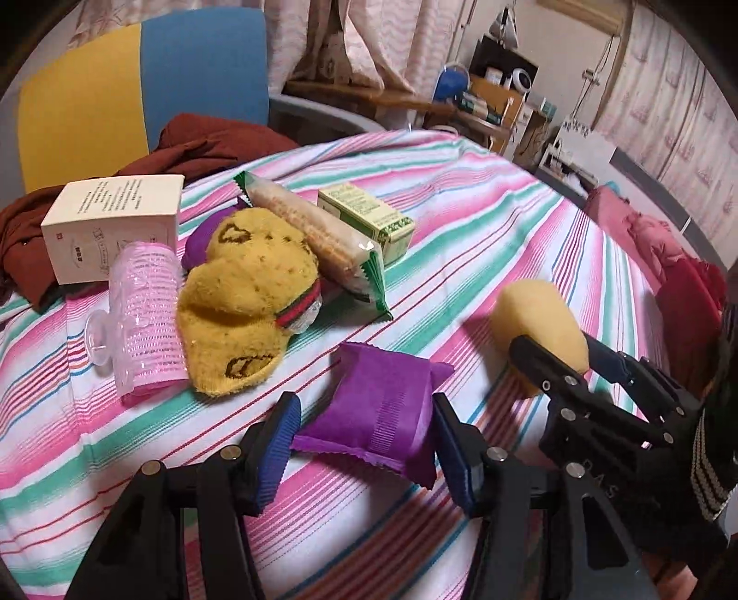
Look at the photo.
Input: How far is the point at x=198, y=107 from me, looking through this camera? In millimetres, please.
Output: 489
Input: please estimate depth for the point at x=252, y=506
In millimetres, please.
Output: 61
Input: the point at x=336, y=248 further than 70 millimeters from cam
Reply YES or NO.
Output: YES.
Input: Find out if the point at x=212, y=325 is farther than 240 millimeters from the camera
Reply YES or NO.
Output: NO.
Input: Which is the closer of the two, the point at x=261, y=410 or the point at x=480, y=201?
Output: point at x=261, y=410
Input: At what distance from the camera does the point at x=140, y=243 appear? In millimetres, please.
Output: 98
Input: what's the real distance the point at x=261, y=410 to the point at x=480, y=201
In millimetres, please.
Output: 318
